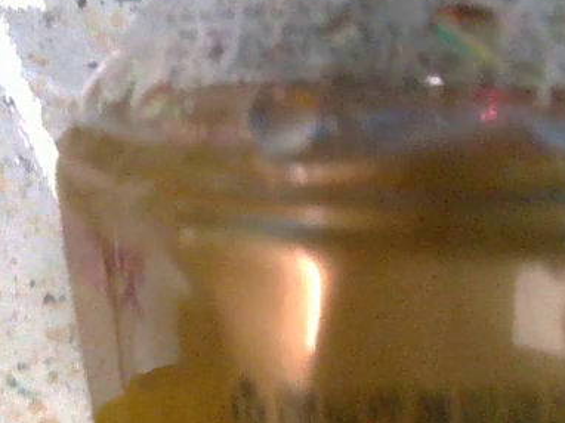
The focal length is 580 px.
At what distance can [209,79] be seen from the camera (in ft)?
0.30

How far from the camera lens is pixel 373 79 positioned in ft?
0.28

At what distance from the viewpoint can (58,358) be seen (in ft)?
0.36

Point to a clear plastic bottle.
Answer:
(408, 253)

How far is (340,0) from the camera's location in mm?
88

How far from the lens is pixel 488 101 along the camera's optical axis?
3.26 inches

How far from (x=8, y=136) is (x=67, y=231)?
0.058 ft

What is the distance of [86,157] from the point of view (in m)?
0.10

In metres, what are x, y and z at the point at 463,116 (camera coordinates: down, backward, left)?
(-0.014, -0.082, -0.026)

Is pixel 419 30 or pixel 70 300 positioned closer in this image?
pixel 419 30

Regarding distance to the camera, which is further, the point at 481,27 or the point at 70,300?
the point at 70,300

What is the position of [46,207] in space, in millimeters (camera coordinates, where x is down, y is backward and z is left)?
(0, -100, 39)

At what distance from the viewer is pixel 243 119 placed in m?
0.09

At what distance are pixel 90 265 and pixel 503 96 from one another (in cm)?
7.1

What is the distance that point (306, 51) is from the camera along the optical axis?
3.50 inches

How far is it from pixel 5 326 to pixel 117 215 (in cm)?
3.6
